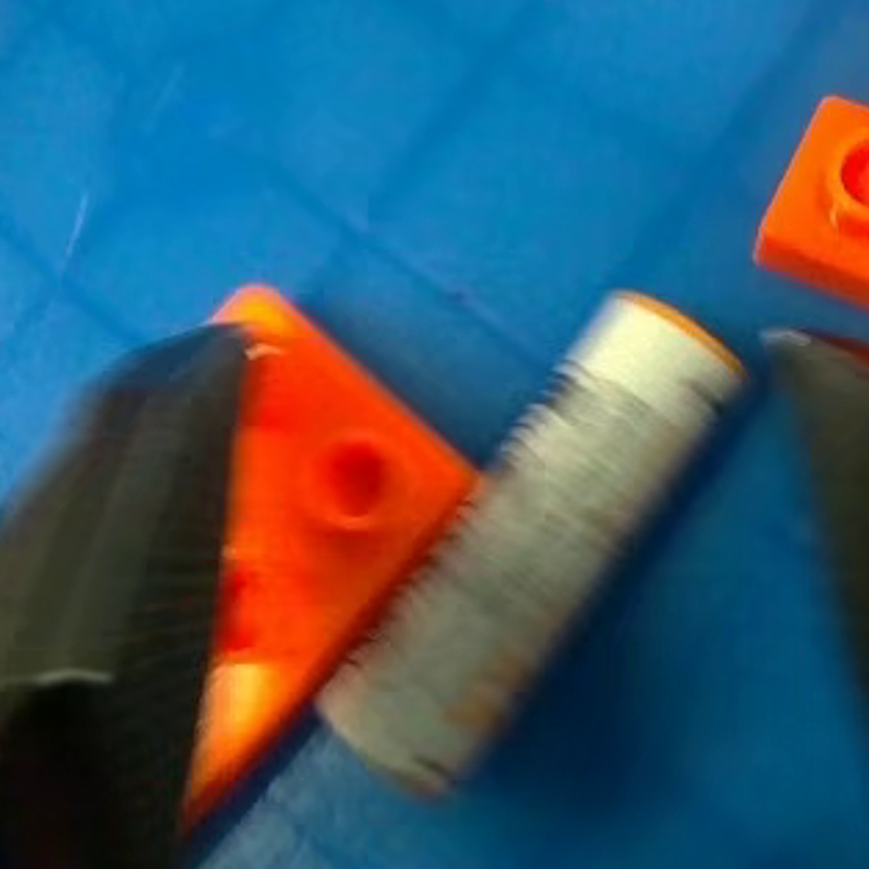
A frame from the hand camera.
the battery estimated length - 5.0 cm
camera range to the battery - 9.9 cm
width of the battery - 1.4 cm
